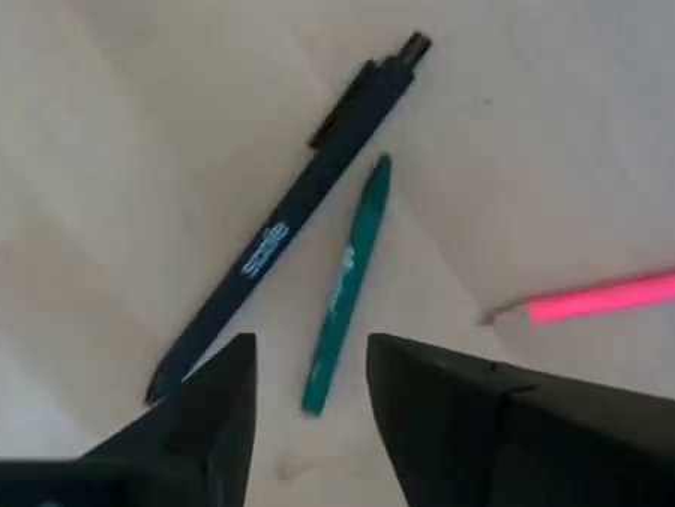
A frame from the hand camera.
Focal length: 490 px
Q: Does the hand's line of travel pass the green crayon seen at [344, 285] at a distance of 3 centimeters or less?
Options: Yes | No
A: Yes
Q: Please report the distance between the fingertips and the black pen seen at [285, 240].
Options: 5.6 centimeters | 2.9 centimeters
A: 5.6 centimeters
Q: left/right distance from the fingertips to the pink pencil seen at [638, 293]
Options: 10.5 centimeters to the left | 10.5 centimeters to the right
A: 10.5 centimeters to the right
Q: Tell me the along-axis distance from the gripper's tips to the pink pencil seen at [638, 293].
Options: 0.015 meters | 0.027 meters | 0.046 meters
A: 0.046 meters
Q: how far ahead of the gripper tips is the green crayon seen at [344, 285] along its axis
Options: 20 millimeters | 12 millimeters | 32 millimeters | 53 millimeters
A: 53 millimeters
